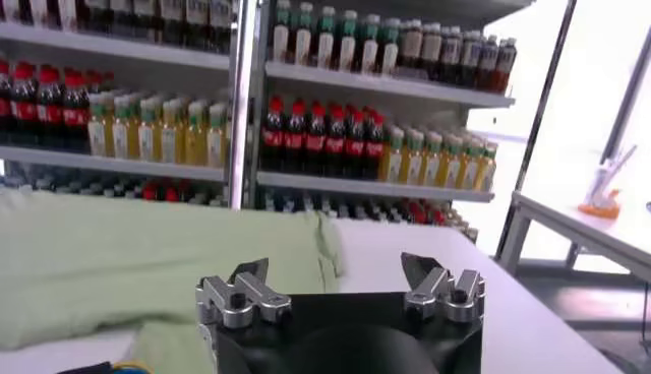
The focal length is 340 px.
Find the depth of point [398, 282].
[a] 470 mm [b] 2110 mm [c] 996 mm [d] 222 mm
a
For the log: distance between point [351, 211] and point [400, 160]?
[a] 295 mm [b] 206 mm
a
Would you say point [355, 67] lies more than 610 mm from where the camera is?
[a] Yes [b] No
a
